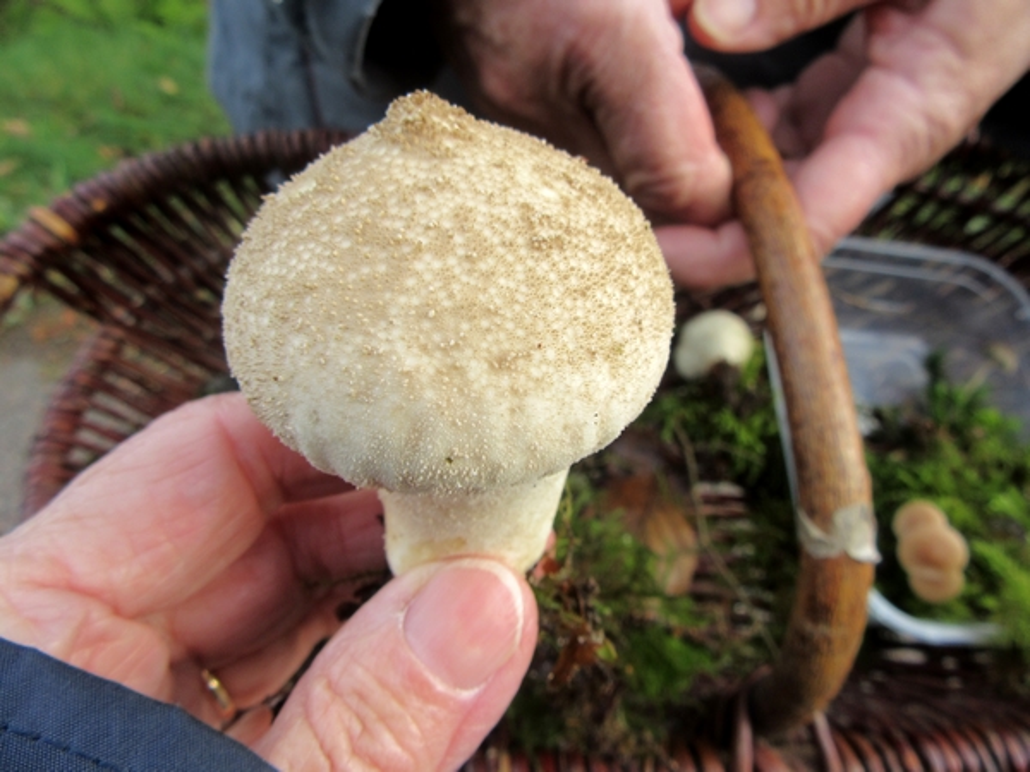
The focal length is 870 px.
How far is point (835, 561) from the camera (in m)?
0.186
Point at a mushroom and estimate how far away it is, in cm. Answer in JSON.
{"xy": [450, 326], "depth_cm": 12.9}
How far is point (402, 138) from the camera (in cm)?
14.4
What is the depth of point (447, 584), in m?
0.171
